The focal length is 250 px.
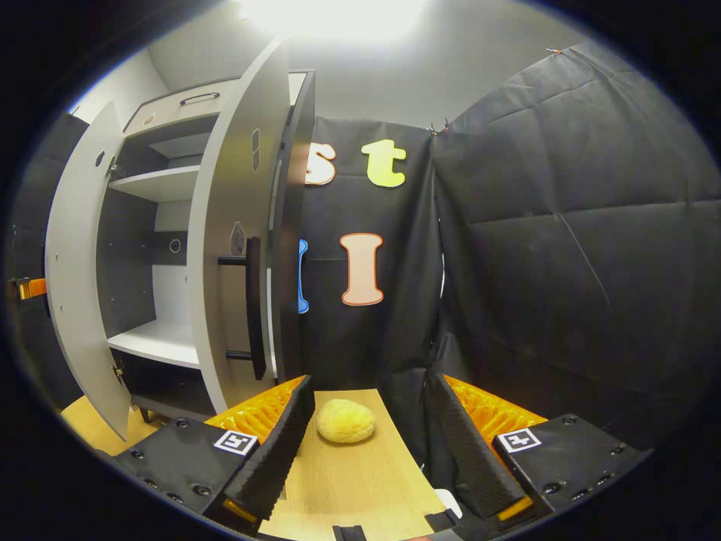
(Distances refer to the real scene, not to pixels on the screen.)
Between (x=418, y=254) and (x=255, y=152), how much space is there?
923 mm

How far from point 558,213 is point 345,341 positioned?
36.79 inches

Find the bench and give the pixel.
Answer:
(349, 477)

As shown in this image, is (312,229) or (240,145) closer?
(240,145)

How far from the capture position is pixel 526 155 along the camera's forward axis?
1.675 feet

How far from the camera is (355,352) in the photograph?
1.021m

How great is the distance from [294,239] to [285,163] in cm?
25.7

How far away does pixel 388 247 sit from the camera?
1.051 metres

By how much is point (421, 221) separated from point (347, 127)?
0.657 metres

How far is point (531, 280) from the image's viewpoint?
0.532 metres

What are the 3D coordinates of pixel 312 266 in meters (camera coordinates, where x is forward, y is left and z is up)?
(0.975, 0.195, 0.020)

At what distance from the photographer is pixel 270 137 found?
311mm

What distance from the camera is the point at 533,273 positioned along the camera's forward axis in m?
0.525

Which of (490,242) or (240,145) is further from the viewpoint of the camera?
(490,242)

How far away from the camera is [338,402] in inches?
24.81

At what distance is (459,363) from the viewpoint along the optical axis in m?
0.931

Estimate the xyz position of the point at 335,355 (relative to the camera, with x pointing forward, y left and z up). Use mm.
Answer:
(999, 112, -413)

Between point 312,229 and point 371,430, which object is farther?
point 312,229
